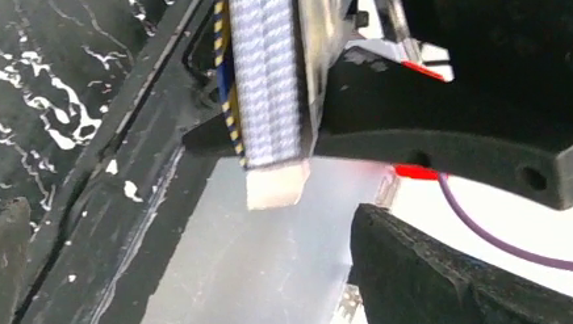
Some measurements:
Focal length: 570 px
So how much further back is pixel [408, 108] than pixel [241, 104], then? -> 26 mm
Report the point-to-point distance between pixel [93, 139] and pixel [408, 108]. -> 331 mm
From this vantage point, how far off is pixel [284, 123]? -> 154 mm
